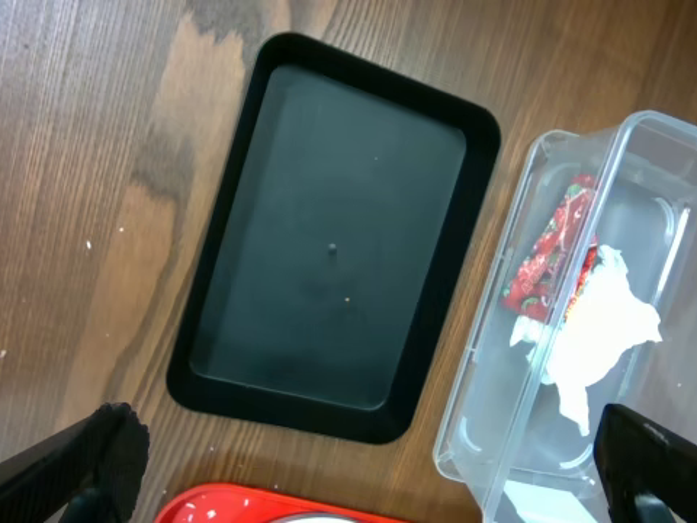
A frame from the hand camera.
Q: fingertips to the black tray at (x=362, y=157), forward component along the approach axis only? No need to be exact.
A: 12 inches
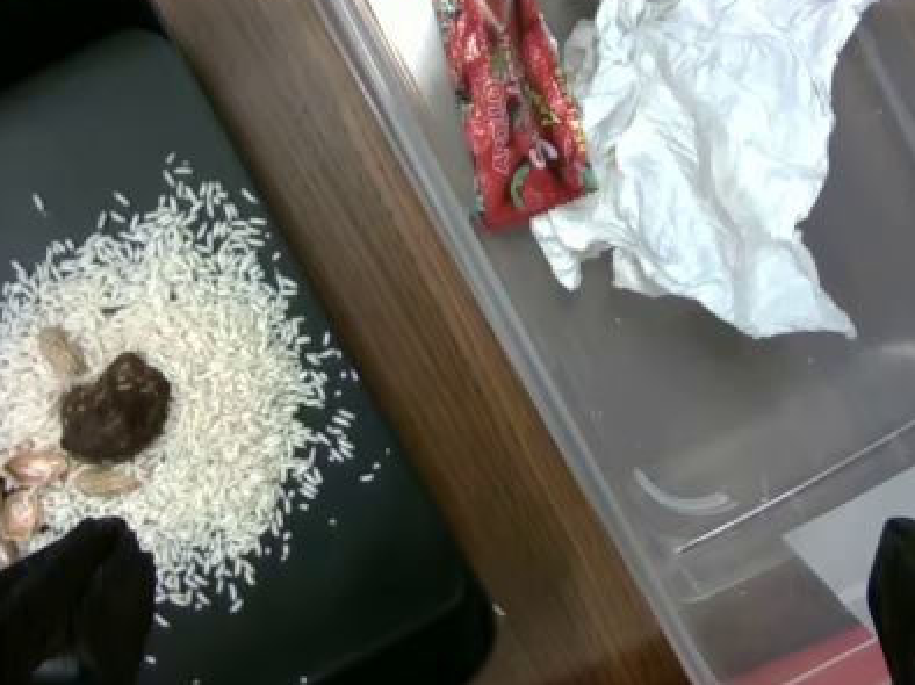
Q: fingertips to the black tray at (x=33, y=101), forward component along the approach axis only? No need to be exact.
A: 8 inches
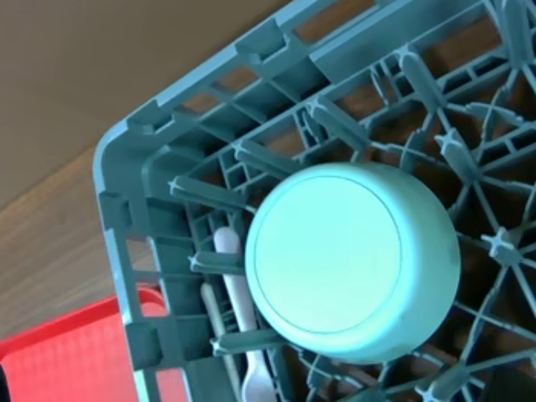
Q: fingertips to the white fork at (x=259, y=396), forward component along the approach axis only? No need to be exact.
A: 7 inches
